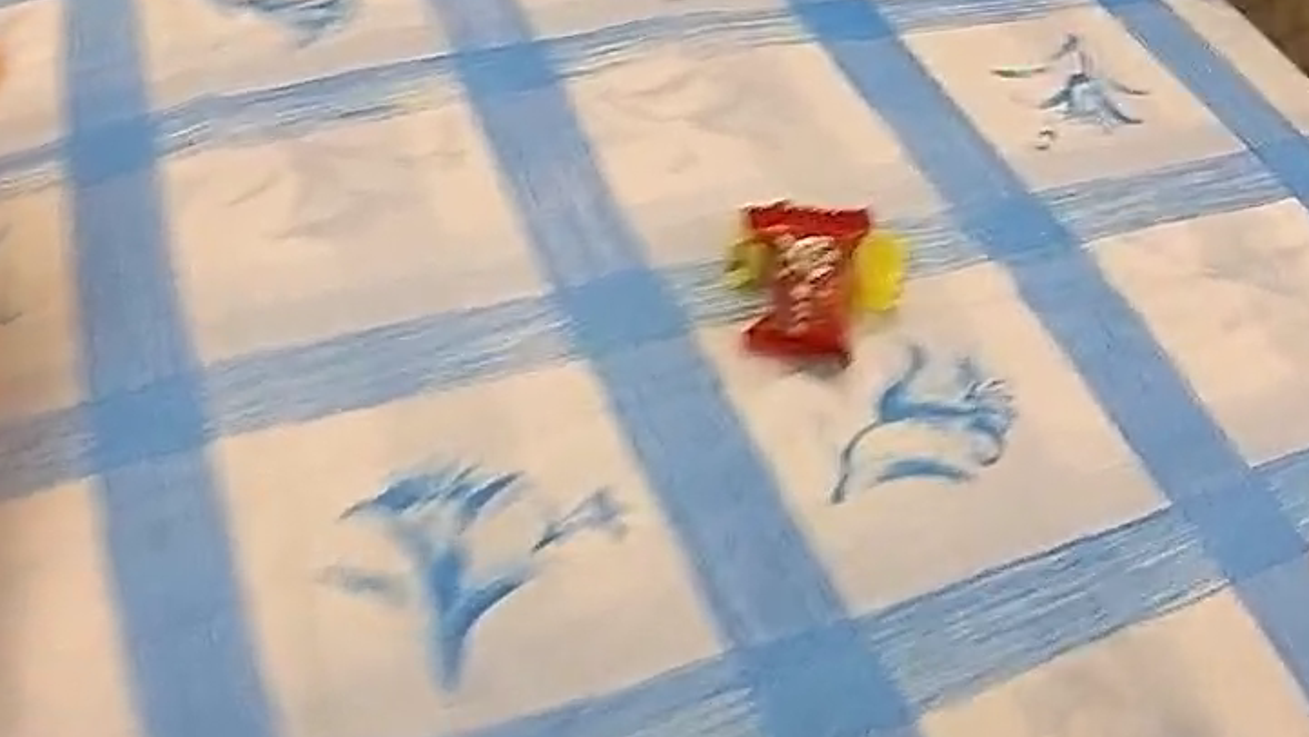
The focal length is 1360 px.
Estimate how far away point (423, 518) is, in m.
0.288
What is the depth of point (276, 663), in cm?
26.1
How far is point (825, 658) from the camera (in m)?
0.278
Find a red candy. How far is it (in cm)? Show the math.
Location: (805, 247)
Edge pixels: (794, 355), (810, 208)
Size in pixels = √((810 - 794)² + (355 - 208)²) = 148 px
Real size ≈ 3.6 cm
Depth = focal length × real size / size in pixels = 1360 × 3.6 / 148 = 33.1 cm
